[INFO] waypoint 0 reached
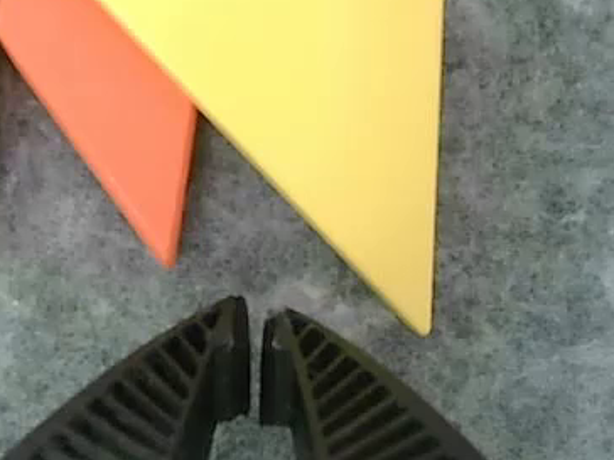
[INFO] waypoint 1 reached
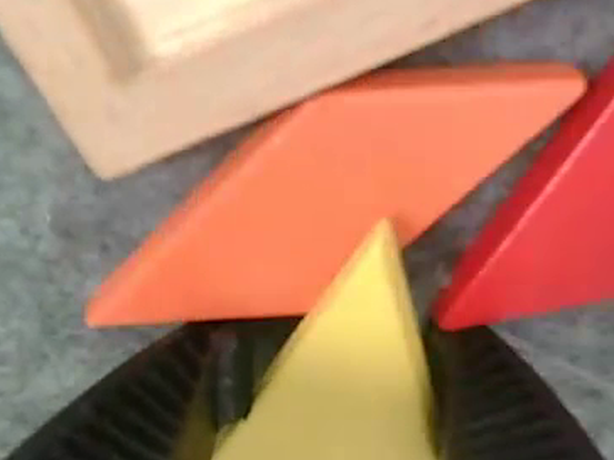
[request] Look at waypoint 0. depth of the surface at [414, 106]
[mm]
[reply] Approximately 133 millimeters.
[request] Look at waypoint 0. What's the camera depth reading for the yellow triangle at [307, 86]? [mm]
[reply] Looks like 129 millimeters.
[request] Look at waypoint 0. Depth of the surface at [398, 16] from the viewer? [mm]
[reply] I'd estimate 132 millimeters.
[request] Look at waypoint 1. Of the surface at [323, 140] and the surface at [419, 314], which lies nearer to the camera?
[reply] The surface at [323, 140] sits closer.
